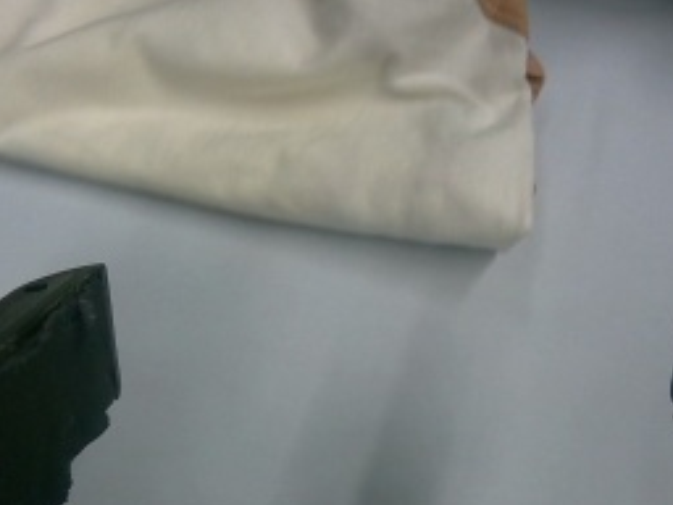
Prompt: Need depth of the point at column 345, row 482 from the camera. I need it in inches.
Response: That's 6.0 inches.

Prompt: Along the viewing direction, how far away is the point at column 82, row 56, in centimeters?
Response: Somewhere near 20.1 centimeters.

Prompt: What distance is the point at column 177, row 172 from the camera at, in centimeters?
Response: It's roughly 19.4 centimeters from the lens.

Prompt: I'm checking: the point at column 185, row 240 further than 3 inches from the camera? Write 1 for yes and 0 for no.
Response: 1

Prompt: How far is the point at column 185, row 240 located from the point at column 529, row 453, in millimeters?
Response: Close to 123 millimeters.

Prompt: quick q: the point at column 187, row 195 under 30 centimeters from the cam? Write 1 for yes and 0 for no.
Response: 1

